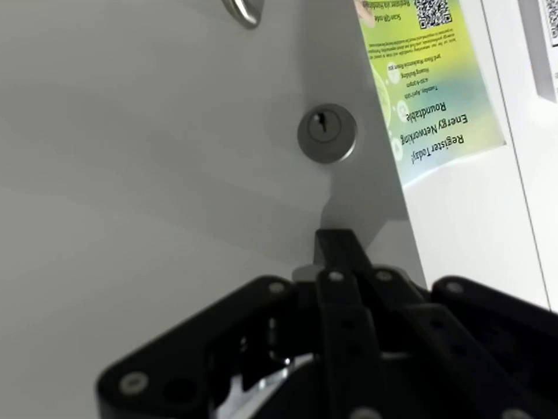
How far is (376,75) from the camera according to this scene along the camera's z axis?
0.502m

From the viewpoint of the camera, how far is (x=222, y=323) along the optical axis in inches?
4.02

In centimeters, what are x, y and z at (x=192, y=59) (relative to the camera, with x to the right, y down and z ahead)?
(-3.4, -5.9, 16.5)

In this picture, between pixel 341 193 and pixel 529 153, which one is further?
pixel 529 153

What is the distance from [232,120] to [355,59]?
0.056m

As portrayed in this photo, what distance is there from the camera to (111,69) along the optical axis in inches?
6.30

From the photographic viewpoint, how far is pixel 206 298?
171mm

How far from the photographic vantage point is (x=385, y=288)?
0.403 ft

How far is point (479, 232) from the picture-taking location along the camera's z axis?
0.596 metres

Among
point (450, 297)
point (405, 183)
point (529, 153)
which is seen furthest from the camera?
point (529, 153)

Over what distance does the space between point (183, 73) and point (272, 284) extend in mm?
94

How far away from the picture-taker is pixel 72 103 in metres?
0.158

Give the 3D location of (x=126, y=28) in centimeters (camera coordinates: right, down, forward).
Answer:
(-5.8, -6.9, 16.0)

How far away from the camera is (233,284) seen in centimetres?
17.3

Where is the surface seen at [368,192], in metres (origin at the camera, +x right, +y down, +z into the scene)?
(0.037, -0.007, 0.178)

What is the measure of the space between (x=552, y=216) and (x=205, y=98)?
2.269ft

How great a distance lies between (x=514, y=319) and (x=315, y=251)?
71 mm

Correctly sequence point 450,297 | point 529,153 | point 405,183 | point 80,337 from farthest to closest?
point 529,153
point 405,183
point 80,337
point 450,297

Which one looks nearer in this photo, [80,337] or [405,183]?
[80,337]

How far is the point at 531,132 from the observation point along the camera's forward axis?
2.206ft

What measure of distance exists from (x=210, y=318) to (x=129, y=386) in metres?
0.027

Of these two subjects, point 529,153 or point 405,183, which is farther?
point 529,153

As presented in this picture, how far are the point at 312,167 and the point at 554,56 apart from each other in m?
0.702
